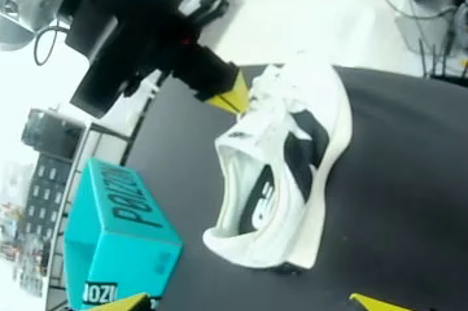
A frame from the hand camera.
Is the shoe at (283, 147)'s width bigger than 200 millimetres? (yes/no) No.
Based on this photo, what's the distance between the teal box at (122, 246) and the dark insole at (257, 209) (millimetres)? 245 millimetres.
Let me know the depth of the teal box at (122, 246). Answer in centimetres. 40.7 centimetres.
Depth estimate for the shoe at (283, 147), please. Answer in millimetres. 269 millimetres.
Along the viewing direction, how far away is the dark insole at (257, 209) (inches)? 12.5 inches.
